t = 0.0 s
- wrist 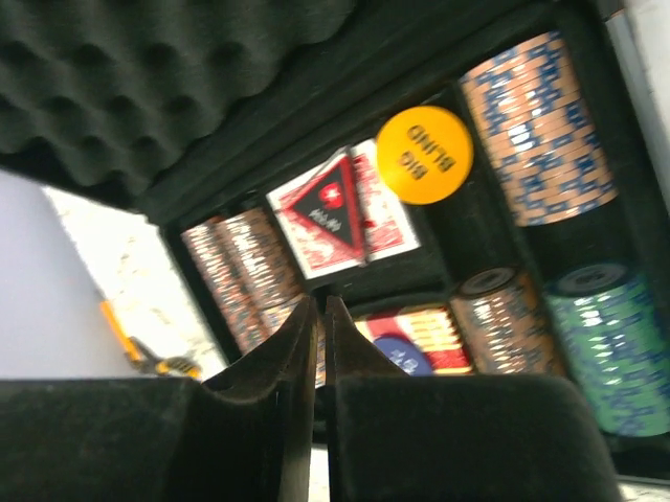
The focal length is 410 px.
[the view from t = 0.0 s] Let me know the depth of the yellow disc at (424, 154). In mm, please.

207

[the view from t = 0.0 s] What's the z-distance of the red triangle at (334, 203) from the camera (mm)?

239

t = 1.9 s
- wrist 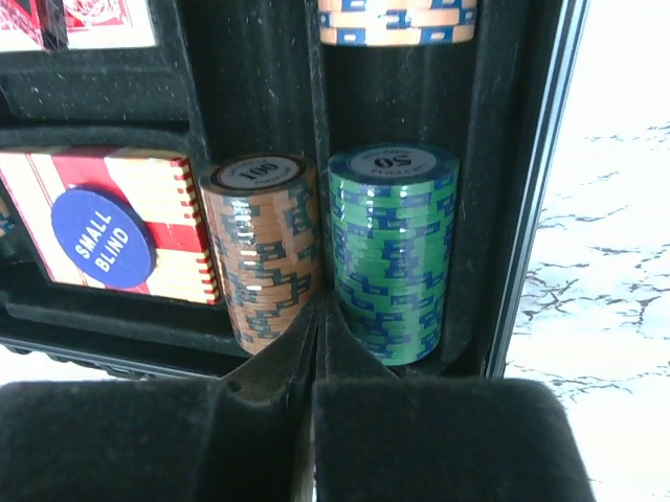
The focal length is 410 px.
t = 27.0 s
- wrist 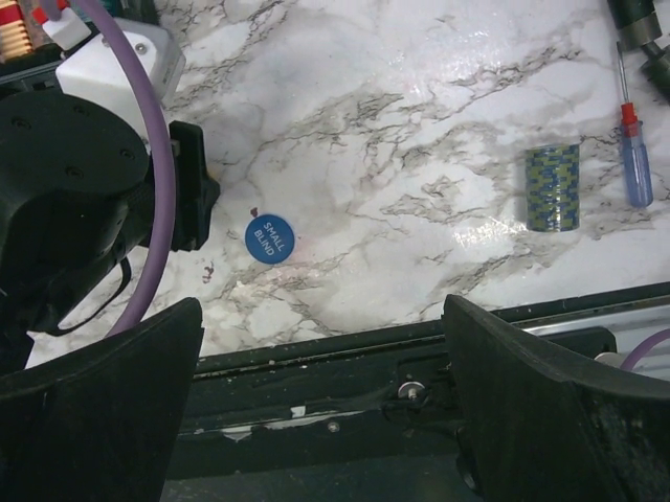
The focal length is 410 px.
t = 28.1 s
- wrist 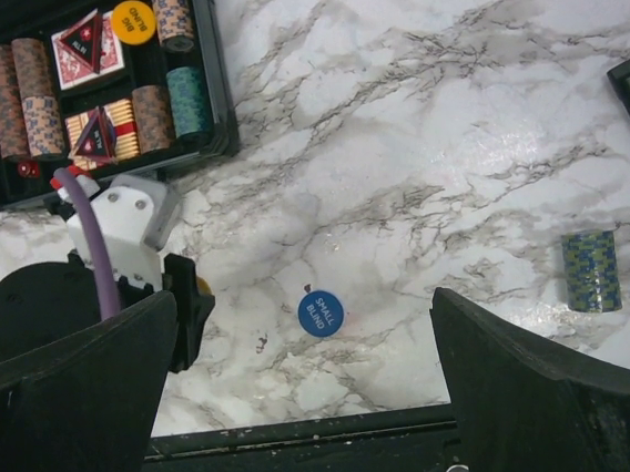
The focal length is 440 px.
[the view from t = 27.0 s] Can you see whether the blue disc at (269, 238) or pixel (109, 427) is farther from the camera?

blue disc at (269, 238)

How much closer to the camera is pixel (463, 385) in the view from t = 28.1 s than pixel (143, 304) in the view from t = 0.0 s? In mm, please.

396

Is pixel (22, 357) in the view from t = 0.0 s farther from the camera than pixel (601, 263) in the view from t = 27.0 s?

Yep.

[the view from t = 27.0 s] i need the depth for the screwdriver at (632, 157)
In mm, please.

326

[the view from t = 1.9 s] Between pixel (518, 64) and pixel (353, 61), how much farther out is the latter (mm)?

28

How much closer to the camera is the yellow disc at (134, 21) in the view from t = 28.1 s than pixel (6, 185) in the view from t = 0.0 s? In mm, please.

89

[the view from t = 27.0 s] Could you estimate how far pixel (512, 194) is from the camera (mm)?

356

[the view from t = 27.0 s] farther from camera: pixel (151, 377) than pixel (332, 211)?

Nope.

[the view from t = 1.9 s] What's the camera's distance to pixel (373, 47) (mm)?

126

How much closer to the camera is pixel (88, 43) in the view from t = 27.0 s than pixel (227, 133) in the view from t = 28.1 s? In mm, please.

221

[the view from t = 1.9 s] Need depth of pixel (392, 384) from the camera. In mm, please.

33

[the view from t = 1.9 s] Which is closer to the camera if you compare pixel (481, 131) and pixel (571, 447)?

pixel (571, 447)

